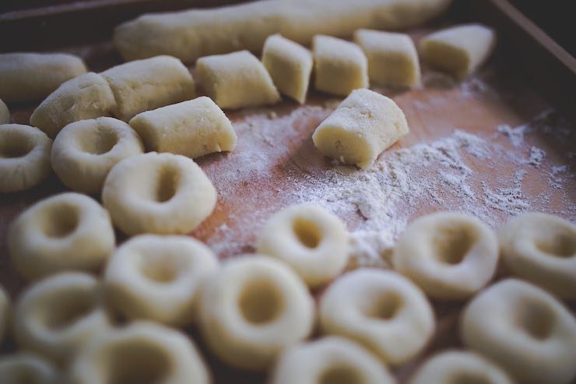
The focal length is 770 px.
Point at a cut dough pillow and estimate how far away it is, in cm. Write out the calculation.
Pixel: (360, 128)
Edge pixels: (317, 148), (401, 110)
Apparent span = √((401 − 317)² + (148 − 110)²) = 92 px
Physical span ≈ 3.1 cm
Distance = focal length × physical span / apparent span = 770 × 3.1 / 92 = 25.9 cm
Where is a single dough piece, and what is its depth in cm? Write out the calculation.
Pixel: (158, 194)
Edge pixels: (102, 193), (216, 195)
Apparent span = √((216 − 102)² + (195 − 193)²) = 114 px
Physical span ≈ 3.4 cm
Distance = focal length × physical span / apparent span = 770 × 3.4 / 114 = 23.0 cm
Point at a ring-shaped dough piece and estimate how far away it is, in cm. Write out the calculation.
Pixel: (254, 311)
Edge pixels: (208, 346), (299, 277)
Apparent span = √((299 − 208)² + (346 − 277)²) = 114 px
Physical span ≈ 3.0 cm
Distance = focal length × physical span / apparent span = 770 × 3.0 / 114 = 20.3 cm
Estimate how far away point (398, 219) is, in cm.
24.5
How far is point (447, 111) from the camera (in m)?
0.29
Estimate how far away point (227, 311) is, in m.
0.20
